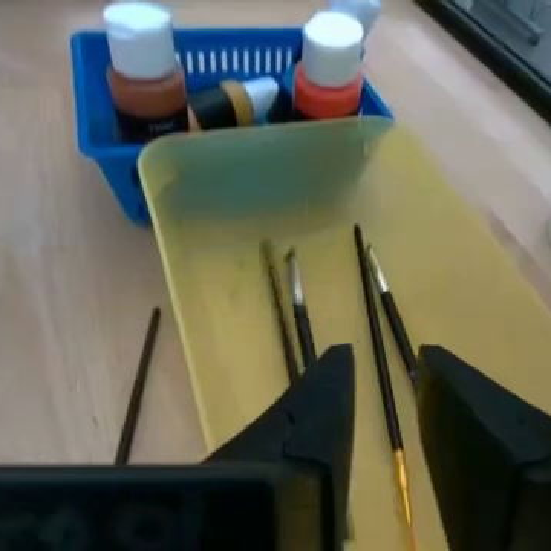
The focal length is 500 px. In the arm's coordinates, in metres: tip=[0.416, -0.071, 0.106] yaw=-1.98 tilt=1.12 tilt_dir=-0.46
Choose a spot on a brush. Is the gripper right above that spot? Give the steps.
Brush: pixel (374, 328)
Going straight down, the gripper lands at: (332, 521)
Error right in the image ≈ 0.019 m
Error up in the image ≈ 0.088 m
Image right, in the arm's axes = (cos(yaw), sin(yaw)) = (cos(-1.98), sin(-1.98)) = (-0.398, -0.917)
Image up, in the arm's axes = (-sin(yaw), cos(yaw)) = (0.917, -0.398)
Move = error right × image right + error up × image up = 0.019 × (-0.398, -0.917) + 0.088 × (0.917, -0.398) = (0.073, -0.052) m
Goal = tip + move = (0.416, -0.071) + (0.073, -0.052) = (0.489, -0.123) m
Distance to move = √(0.073² + (-0.052)²) = 0.090 m
Lined up (within 0.02 m)? 0.090 ≥ 0.02, so no
